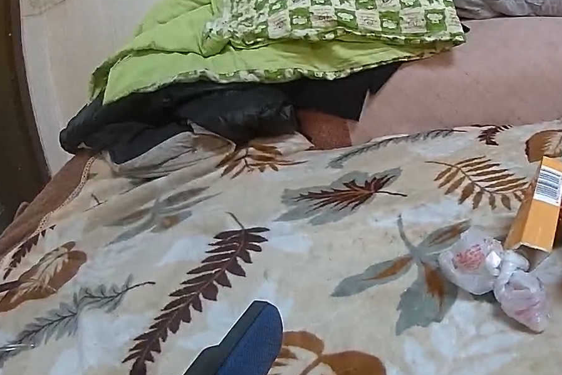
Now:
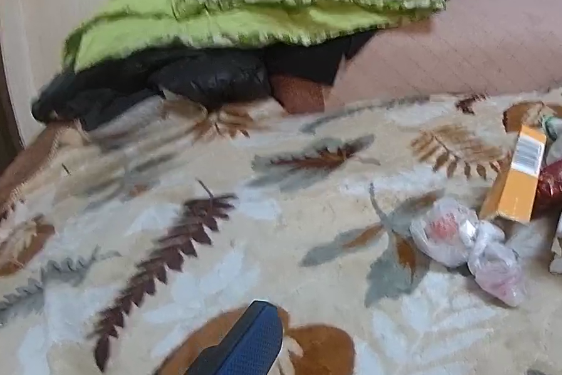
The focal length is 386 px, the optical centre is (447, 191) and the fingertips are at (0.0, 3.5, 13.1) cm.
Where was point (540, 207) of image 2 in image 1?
out of view
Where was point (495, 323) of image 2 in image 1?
[521, 347]
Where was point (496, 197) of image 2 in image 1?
[520, 226]
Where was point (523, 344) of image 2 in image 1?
[547, 367]
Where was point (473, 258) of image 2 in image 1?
[498, 286]
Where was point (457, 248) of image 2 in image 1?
[483, 277]
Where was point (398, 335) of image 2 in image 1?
[428, 361]
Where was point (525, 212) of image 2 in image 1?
[548, 241]
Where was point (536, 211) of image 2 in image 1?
[558, 239]
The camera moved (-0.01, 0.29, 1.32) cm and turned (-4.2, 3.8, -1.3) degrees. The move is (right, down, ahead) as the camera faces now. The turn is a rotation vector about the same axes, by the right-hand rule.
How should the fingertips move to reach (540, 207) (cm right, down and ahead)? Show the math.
In image 1: out of view, so can't triangulate
Estimated depth ~ 33.1 cm
Right of the camera ~ 8.2 cm
Down from the camera ~ 1.4 cm
From the fingertips = (right, down, depth) - fingertips = (8.2, 1.4, 33.1) - (0.0, 3.5, 13.1) = (8.2, -2.1, 20.0) cm
Between the fingers? no
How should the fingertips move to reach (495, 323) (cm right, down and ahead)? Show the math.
In image 1: (521, 347)
Lens distortion: too large to triangulate
Estimated depth ~ 23.3 cm
Right of the camera ~ 3.1 cm
Down from the camera ~ 8.3 cm
From the fingertips = (right, down, depth) - fingertips = (3.1, 8.3, 23.3) - (0.0, 3.5, 13.1) = (3.1, 4.8, 10.2) cm
Between the fingers? no
